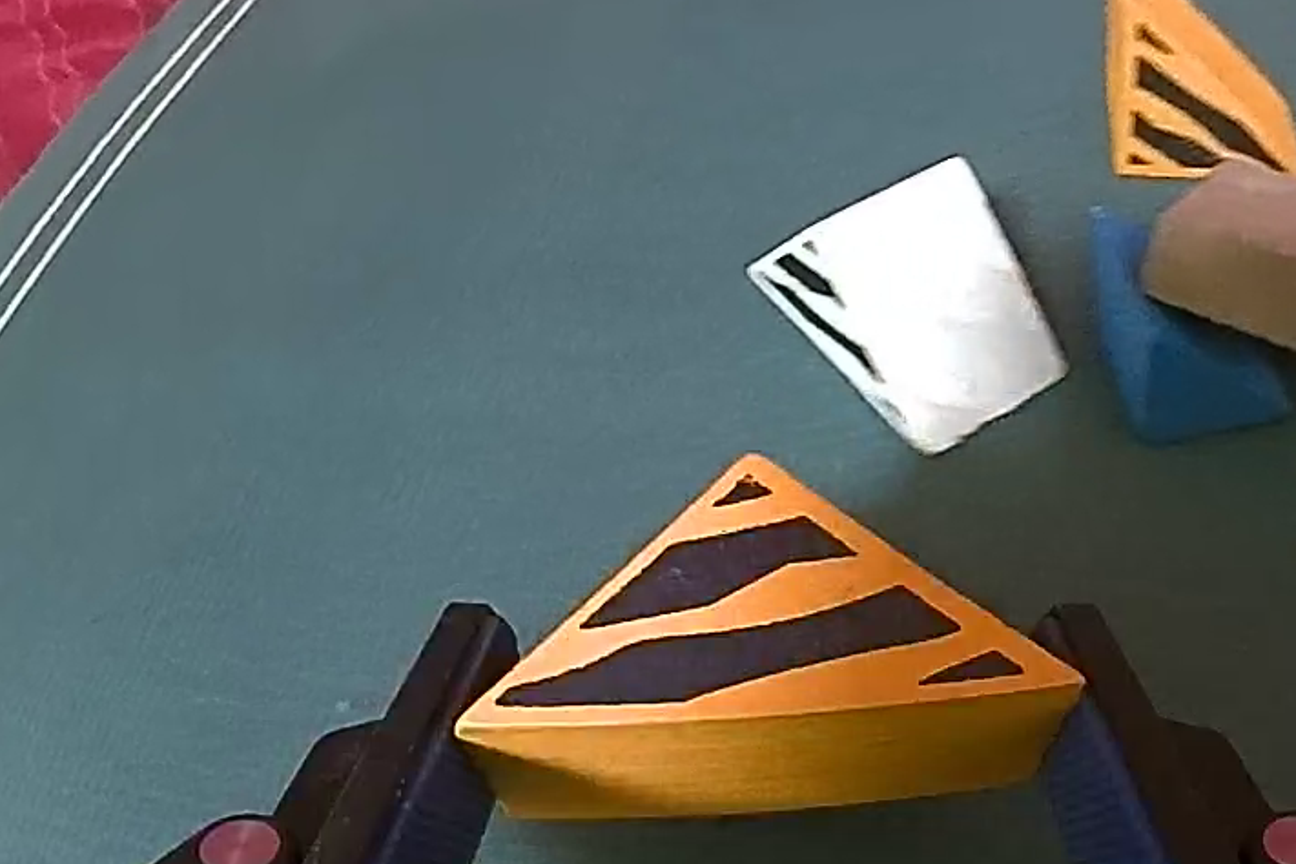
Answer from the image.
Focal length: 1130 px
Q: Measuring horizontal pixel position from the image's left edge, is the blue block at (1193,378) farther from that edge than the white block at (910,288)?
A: yes
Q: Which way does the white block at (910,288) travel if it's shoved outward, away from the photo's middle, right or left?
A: right
